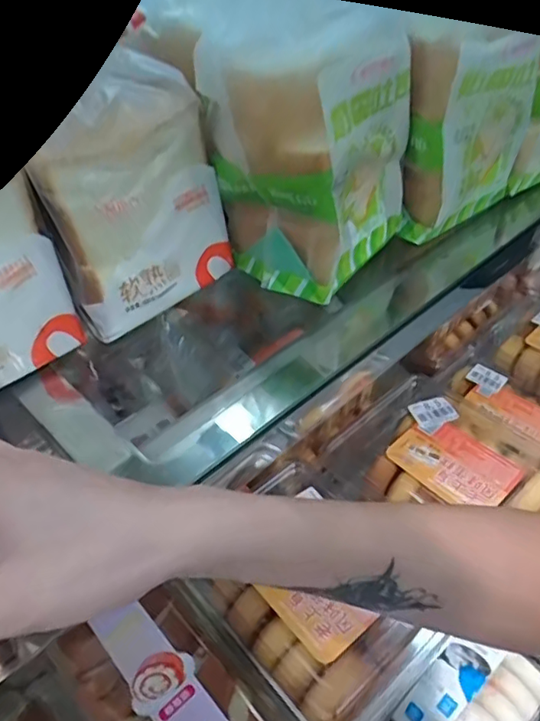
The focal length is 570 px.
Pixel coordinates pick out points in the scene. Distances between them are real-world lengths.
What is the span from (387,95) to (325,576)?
0.953 ft

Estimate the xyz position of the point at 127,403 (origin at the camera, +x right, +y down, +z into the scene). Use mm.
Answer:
(-184, 56, 736)

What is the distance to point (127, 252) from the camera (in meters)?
0.367

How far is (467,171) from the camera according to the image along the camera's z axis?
41.4 centimetres

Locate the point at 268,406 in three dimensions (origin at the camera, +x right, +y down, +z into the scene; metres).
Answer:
(-0.002, 0.039, 0.494)

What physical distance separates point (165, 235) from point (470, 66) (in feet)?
0.734

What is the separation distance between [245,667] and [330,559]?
204 mm

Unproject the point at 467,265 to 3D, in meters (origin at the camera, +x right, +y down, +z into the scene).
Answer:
(0.165, -0.079, 0.475)

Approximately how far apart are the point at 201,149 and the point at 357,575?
27.7 cm

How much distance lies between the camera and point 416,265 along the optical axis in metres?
0.443

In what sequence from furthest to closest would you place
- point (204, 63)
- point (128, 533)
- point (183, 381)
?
point (183, 381) > point (204, 63) > point (128, 533)

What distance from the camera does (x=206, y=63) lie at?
1.051 ft

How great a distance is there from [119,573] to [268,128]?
258 millimetres

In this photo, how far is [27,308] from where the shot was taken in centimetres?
34.5

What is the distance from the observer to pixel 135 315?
387 millimetres

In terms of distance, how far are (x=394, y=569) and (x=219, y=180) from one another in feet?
0.883

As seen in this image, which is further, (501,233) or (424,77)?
(501,233)

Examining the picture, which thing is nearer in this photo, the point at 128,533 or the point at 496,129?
the point at 128,533

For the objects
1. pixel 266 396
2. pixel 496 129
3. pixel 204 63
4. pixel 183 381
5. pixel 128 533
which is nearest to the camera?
pixel 128 533

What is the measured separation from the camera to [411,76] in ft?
1.219

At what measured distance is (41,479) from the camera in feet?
0.748

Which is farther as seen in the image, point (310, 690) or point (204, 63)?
point (310, 690)

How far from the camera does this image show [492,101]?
385 millimetres
